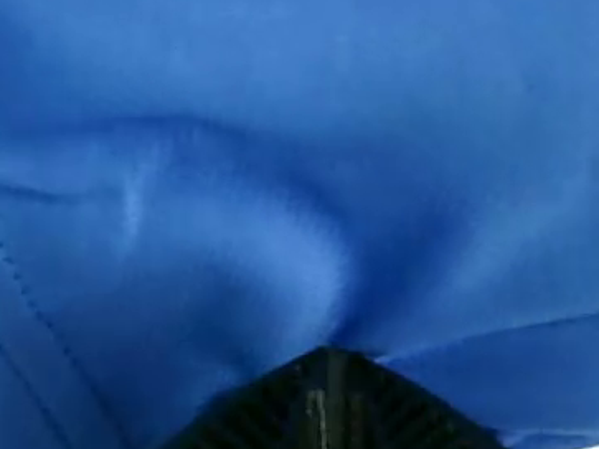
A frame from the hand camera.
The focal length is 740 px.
Point 495,236 is how far from the camera?

Looks like 11 cm.

Is point 382,172 in excess of 19 cm from the lens?

No.

the depth at point 515,335?

About 12 cm.

For this image, determine the depth of point 538,360.

About 12 cm.

